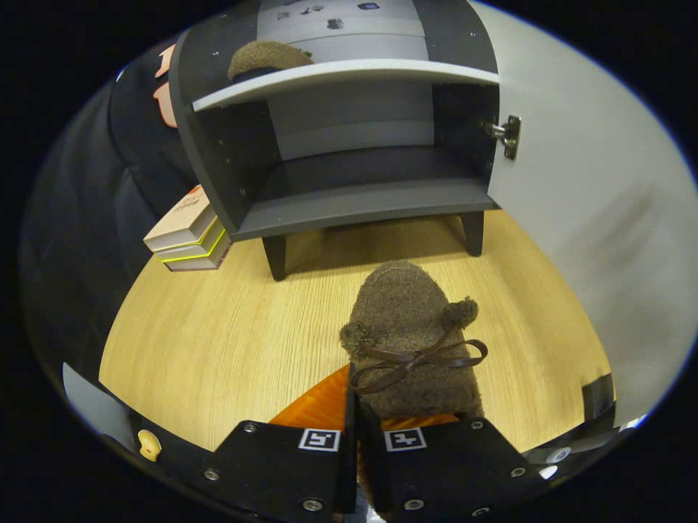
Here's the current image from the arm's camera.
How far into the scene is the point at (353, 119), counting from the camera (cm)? 42.2 cm
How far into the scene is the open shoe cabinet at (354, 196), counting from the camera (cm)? 29.3 cm
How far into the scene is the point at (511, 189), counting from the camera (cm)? 19.8 cm
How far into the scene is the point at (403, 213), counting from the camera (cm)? 25.9 cm
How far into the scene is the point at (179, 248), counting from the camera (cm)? 37.9 cm
